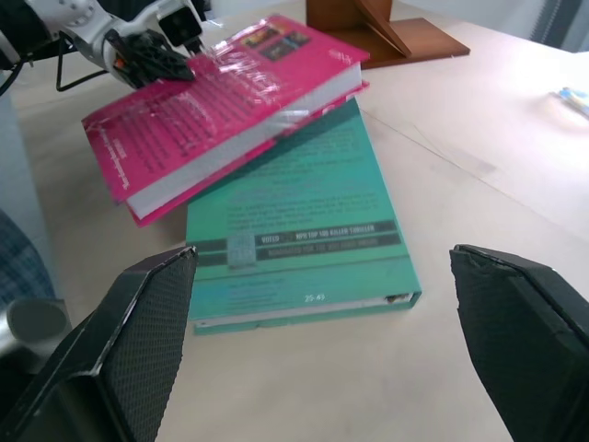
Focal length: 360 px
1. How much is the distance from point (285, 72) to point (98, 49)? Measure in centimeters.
About 20.0 cm
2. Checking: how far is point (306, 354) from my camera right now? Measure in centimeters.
About 23.3 cm
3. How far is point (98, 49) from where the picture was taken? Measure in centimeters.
About 37.1 cm
